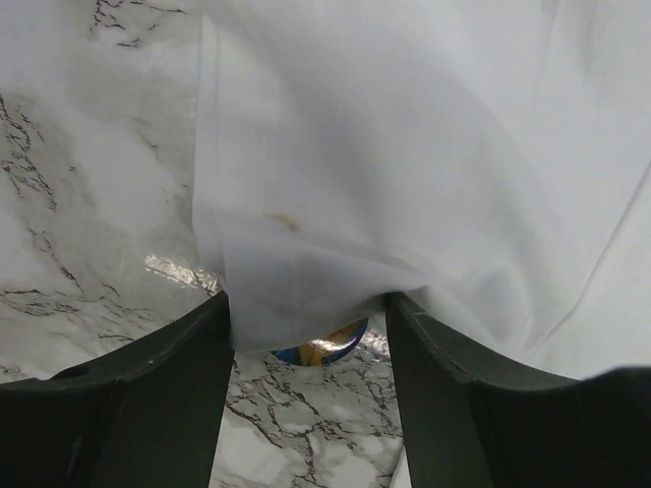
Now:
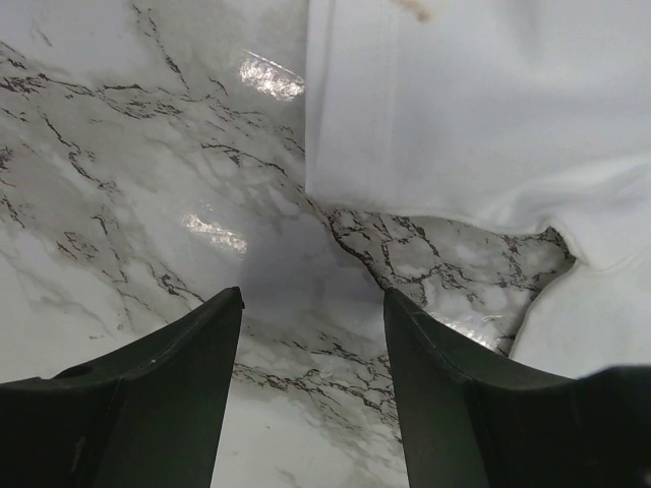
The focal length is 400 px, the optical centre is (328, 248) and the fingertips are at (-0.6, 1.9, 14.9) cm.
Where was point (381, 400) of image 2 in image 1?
out of view
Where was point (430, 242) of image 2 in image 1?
[310, 404]
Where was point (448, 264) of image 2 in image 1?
[327, 421]
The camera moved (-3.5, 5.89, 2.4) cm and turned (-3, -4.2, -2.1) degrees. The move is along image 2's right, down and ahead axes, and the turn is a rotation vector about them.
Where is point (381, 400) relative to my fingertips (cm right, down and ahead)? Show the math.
Match in image 1: out of view, so can't triangulate
Estimated depth ≈ 17.0 cm
Right of the camera = (x - centre x) × depth / focal length = (381 - 328) × 17.0 / 400 = 2.3 cm
Down from the camera = (y - centre y) × depth / focal length = (400 - 248) × 17.0 / 400 = 6.5 cm
From the fingertips = (right, down, depth) - fingertips = (2.3, 6.5, 17.0) - (-0.6, 1.9, 14.9) = (2.9, 4.6, 2.1) cm
Is that point where the fingertips would close? no
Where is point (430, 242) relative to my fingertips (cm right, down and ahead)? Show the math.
Match in image 1: (310, 404)
Lens distortion: small
With the camera's turn undone = (310, 404) rotated by (3, 4.2, 2.1) degrees = (334, 380)
Shift in y = 380 - 242 = 138 px
Pixels from centre = 380 - 248 = 132 px
Depth = (focal length × move down - pixels from centre × move ahead) / shift = (400 × 5.89 - 132 × 2.4) / 138 = (2356 - 316.8) / 138 = 2039.2 / 138 = 14.8 cm
Right of the camera = (x - centre x) × depth / focal length = (430 - 328) × 14.8 / 400 = 3.8 cm
Down from the camera = (y - centre y) × depth / focal length = (242 - 248) × 14.8 / 400 = -0.2 cm
From the fingertips = (right, down, depth) - fingertips = (3.8, -0.2, 14.8) - (-0.6, 1.9, 14.9) = (4.4, -2.1, -0.1) cm
Is that point where the fingertips would close? no
